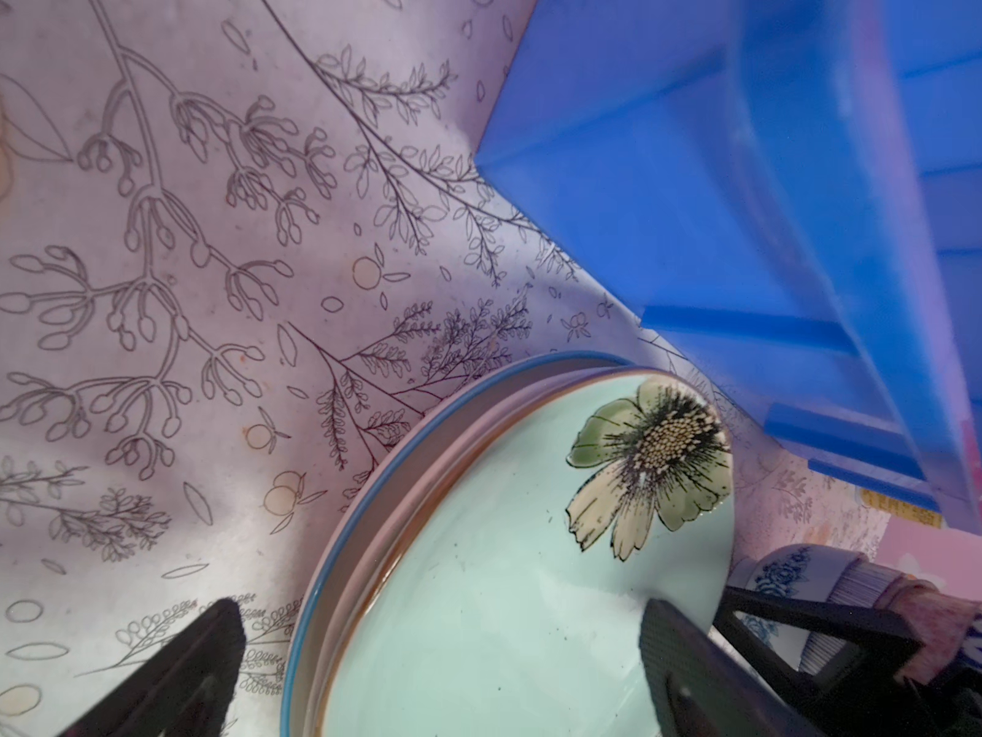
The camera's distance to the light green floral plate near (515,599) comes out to 149 mm.
